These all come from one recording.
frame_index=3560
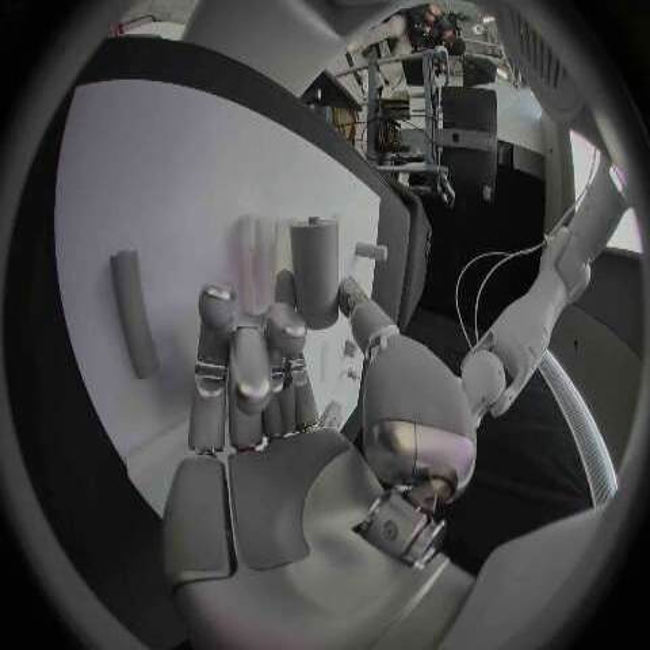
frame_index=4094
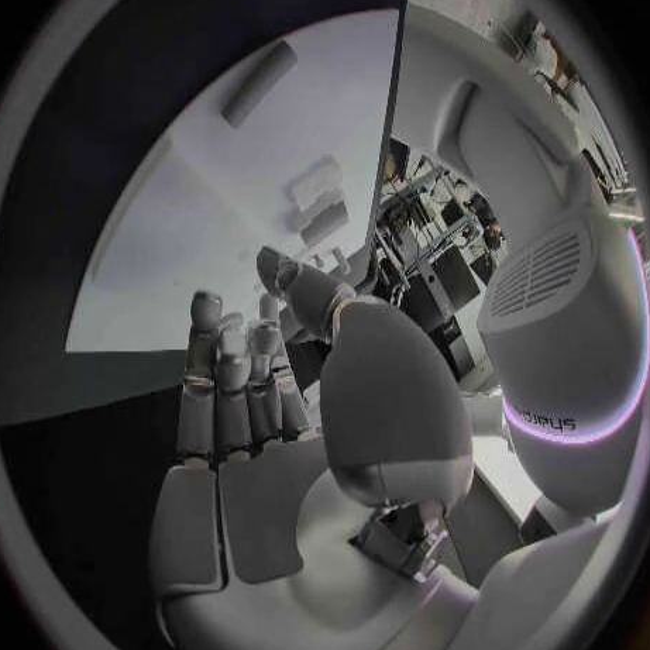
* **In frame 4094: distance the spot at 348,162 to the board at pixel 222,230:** 15 centimetres
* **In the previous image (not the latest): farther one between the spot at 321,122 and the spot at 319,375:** the spot at 319,375
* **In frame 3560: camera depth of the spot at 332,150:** 17 centimetres
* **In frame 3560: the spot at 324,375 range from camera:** 25 centimetres
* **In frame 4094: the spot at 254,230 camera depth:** 19 centimetres
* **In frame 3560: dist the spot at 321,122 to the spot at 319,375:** 24 centimetres
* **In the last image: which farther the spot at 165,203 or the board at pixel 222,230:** the board at pixel 222,230
